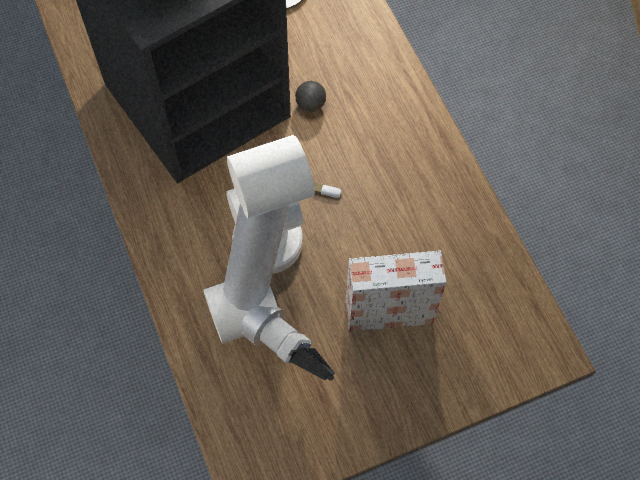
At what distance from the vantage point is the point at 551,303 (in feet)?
6.190

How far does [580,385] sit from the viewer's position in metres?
2.659

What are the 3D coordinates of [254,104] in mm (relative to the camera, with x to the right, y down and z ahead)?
(-141, -292, 2064)

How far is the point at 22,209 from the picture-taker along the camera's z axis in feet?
9.460

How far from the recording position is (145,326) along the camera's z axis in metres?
2.726

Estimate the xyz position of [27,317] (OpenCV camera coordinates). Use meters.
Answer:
(-0.837, 0.222, 2.736)

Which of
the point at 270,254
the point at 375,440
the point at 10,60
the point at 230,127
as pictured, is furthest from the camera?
the point at 10,60

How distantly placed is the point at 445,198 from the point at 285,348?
1.669ft

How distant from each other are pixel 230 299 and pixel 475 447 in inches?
44.42

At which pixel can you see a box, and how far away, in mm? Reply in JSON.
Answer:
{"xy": [394, 290], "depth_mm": 1687}

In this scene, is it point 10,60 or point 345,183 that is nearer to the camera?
point 345,183

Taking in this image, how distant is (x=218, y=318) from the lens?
68.02 inches

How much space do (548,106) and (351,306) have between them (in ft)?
5.161

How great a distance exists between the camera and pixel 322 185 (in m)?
1.984

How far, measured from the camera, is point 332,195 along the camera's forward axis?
1.976 metres

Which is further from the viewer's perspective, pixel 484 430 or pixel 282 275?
pixel 484 430

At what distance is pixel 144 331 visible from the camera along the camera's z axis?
271.9cm

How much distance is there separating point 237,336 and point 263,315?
0.072m
